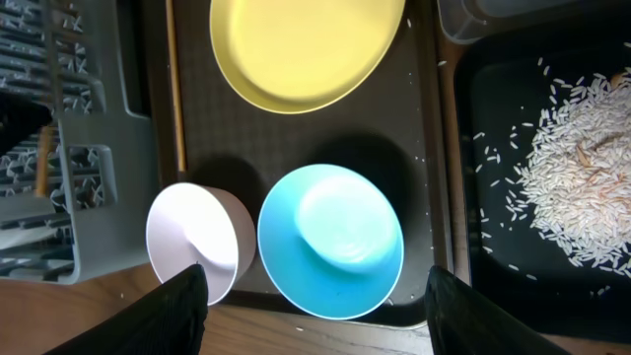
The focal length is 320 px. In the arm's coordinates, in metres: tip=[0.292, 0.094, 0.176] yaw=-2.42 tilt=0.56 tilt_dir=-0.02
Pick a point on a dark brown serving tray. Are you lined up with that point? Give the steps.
Dark brown serving tray: pixel (373, 134)
Spot straight below the gripper: (408, 207)
Error right in the picture ~ -0.031 m
Error up in the picture ~ 0.060 m
Picture right, in the arm's axes = (cos(yaw), sin(yaw)) = (cos(-2.42), sin(-2.42)) = (-0.751, -0.661)
Picture up, in the arm's axes = (-sin(yaw), cos(yaw)) = (0.661, -0.751)
Move = error right * picture right + error up * picture up = -0.031 * (-0.751, -0.661) + 0.060 * (0.661, -0.751) = (0.063, -0.025) m
Target = tip + move = (0.292, 0.094) + (0.063, -0.025) = (0.355, 0.069) m
Length of the move = sqrt(0.063**2 + (-0.025)**2) = 0.068 m
Lined up (within 0.02 m)? 0.068 >= 0.02, so no
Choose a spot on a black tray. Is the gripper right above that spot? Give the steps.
Black tray: pixel (503, 84)
Spot straight below the gripper: (408, 207)
Error right in the picture ~ 0.064 m
Error up in the picture ~ 0.094 m
Picture right, in the arm's axes = (cos(yaw), sin(yaw)) = (cos(-2.42), sin(-2.42)) = (-0.751, -0.661)
Picture up, in the arm's axes = (-sin(yaw), cos(yaw)) = (0.661, -0.751)
Move = error right * picture right + error up * picture up = 0.064 * (-0.751, -0.661) + 0.094 * (0.661, -0.751) = (0.014, -0.113) m
Target = tip + move = (0.292, 0.094) + (0.014, -0.113) = (0.306, -0.019) m
Length of the move = sqrt(0.014**2 + (-0.113)**2) = 0.114 m
Lined up (within 0.02 m)? 0.114 >= 0.02, so no
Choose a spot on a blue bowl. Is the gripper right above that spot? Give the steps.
Blue bowl: pixel (329, 227)
Spot straight below the gripper: (408, 207)
Error right in the picture ~ -0.065 m
Error up in the picture ~ -0.021 m
Picture right, in the arm's axes = (cos(yaw), sin(yaw)) = (cos(-2.42), sin(-2.42)) = (-0.751, -0.661)
Picture up, in the arm's axes = (-sin(yaw), cos(yaw)) = (0.661, -0.751)
Move = error right * picture right + error up * picture up = -0.065 * (-0.751, -0.661) + (-0.021) * (0.661, -0.751) = (0.035, 0.059) m
Target = tip + move = (0.292, 0.094) + (0.035, 0.059) = (0.327, 0.153) m
Length of the move = sqrt(0.035**2 + 0.059**2) = 0.069 m
Lined up (within 0.02 m)? 0.069 >= 0.02, so no
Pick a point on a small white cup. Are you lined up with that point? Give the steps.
Small white cup: pixel (200, 226)
Spot straight below the gripper: (408, 207)
Error right in the picture ~ -0.218 m
Error up in the picture ~ -0.036 m
Picture right, in the arm's axes = (cos(yaw), sin(yaw)) = (cos(-2.42), sin(-2.42)) = (-0.751, -0.661)
Picture up, in the arm's axes = (-sin(yaw), cos(yaw)) = (0.661, -0.751)
Move = error right * picture right + error up * picture up = -0.218 * (-0.751, -0.661) + (-0.036) * (0.661, -0.751) = (0.140, 0.171) m
Target = tip + move = (0.292, 0.094) + (0.140, 0.171) = (0.432, 0.265) m
Length of the move = sqrt(0.140**2 + 0.171**2) = 0.221 m
Lined up (within 0.02 m)? 0.221 >= 0.02, so no
